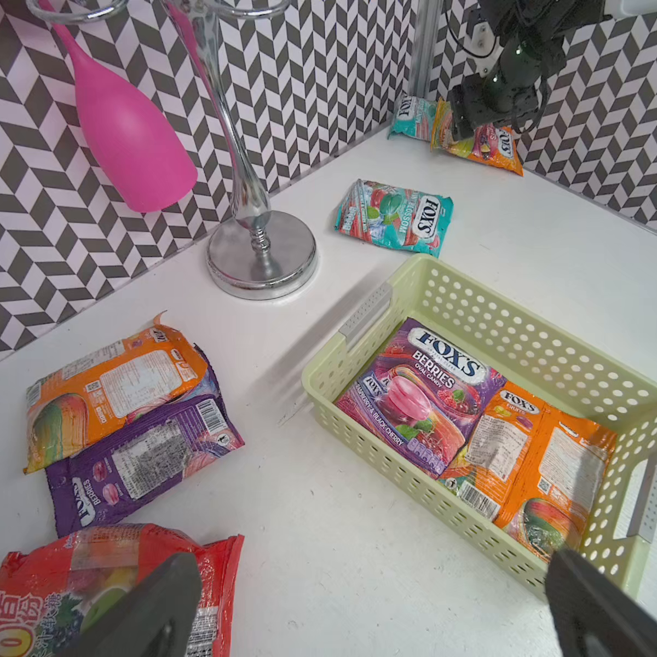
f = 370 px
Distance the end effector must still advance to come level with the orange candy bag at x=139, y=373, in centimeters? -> 25.3 cm
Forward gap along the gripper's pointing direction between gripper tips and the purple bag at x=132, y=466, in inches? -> 7.7 in
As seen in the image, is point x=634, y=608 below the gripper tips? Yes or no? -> yes
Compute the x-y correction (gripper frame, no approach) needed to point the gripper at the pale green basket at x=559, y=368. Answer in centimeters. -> 21.6 cm to the right, 10.2 cm down
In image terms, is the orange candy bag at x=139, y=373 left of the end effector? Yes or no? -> yes
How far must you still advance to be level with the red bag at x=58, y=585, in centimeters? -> 10.2 cm
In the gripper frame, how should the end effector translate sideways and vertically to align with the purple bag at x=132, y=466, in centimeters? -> 20.5 cm to the left, 15.7 cm down
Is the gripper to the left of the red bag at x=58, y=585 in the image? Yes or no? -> no
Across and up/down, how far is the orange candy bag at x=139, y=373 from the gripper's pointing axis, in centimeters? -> 21.1 cm to the left, 9.6 cm down
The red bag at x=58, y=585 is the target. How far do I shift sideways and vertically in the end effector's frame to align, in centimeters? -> 21.2 cm to the left, 17.1 cm down
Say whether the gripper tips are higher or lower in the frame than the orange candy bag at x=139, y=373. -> lower
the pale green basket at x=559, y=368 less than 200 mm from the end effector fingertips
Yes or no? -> no
